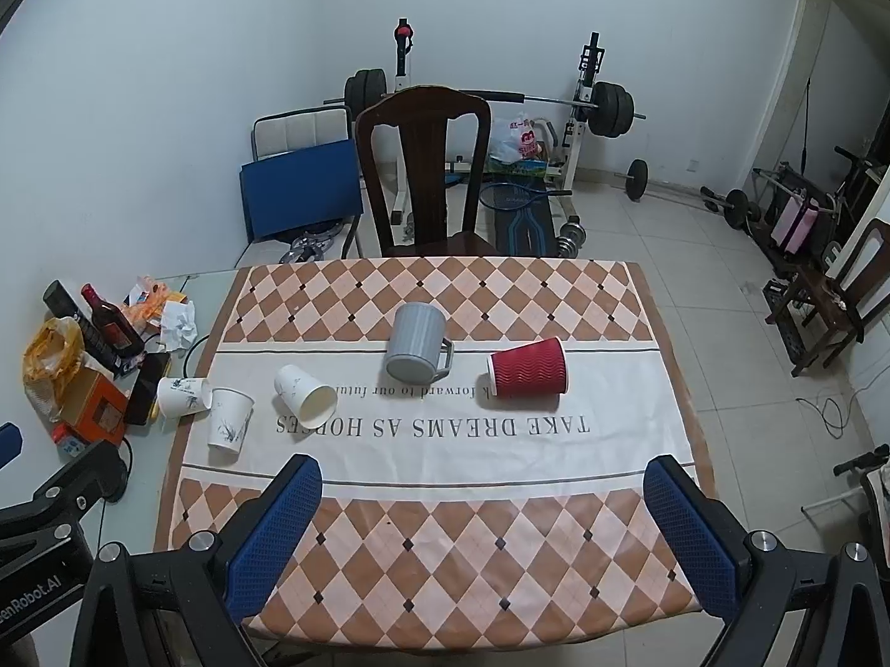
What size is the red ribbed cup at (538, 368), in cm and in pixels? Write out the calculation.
Actual size ≈ 11.7 cm
Edge pixels: (489, 375), (565, 365)
Size in the image = √((565 - 489)² + (375 - 365)²) = 77 px
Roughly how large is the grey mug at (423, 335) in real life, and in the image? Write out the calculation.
Actual size ≈ 13.7 cm
Edge pixels: (410, 386), (432, 304)
Size in the image = √((432 - 410)² + (386 - 304)²) = 85 px
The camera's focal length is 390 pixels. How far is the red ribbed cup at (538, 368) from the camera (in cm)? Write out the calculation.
Distance from the camera = focal length · actual size / size in the image = 390 · 11.7 / 77 = 59.3 cm
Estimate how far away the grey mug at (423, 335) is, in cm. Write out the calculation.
Distance from the camera = focal length · actual size / size in the image = 390 · 13.7 / 85 = 62.9 cm
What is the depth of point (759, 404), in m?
1.530
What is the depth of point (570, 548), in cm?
48.6
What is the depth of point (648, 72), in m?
1.910
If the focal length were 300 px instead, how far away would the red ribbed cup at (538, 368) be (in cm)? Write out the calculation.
Distance from the camera = focal length · actual size / size in the image = 300 · 11.7 / 77 = 45.6 cm
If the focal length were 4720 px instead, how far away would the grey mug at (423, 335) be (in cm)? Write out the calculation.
Distance from the camera = focal length · actual size / size in the image = 4720 · 13.7 / 85 = 760.8 cm
